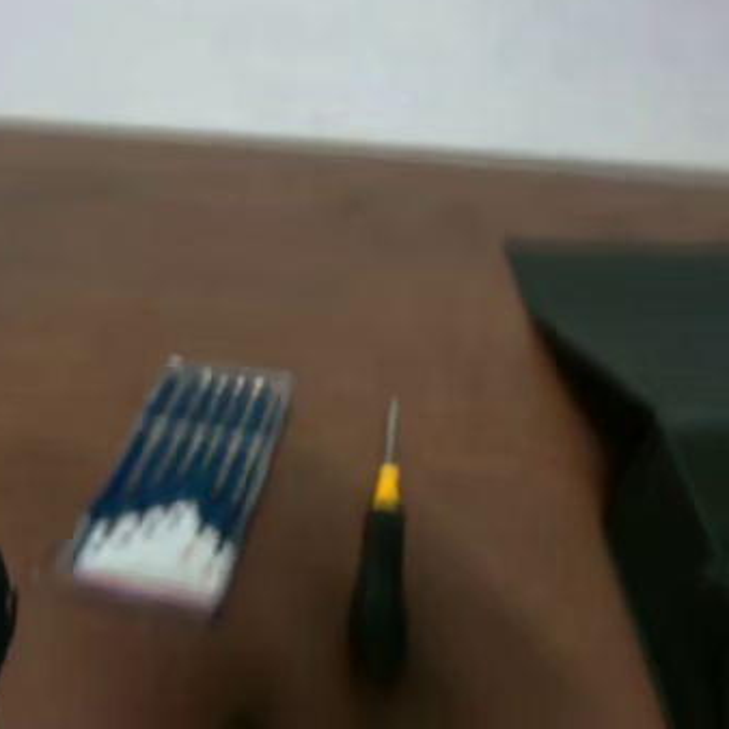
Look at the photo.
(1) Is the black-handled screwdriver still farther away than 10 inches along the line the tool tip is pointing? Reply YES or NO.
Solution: NO
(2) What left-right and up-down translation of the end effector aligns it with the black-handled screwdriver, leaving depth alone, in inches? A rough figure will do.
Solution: 0 inches to the right / 6 inches down
